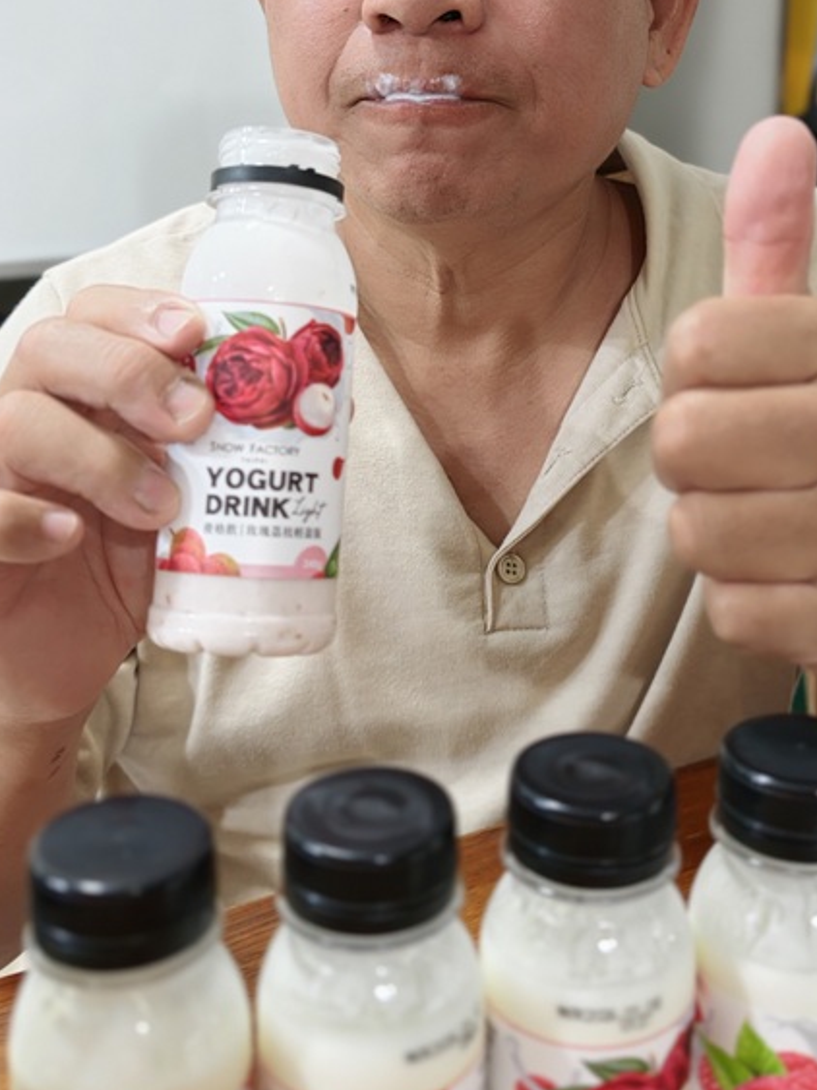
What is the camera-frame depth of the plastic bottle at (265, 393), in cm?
42.4
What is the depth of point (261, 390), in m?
0.396
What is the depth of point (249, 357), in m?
0.396
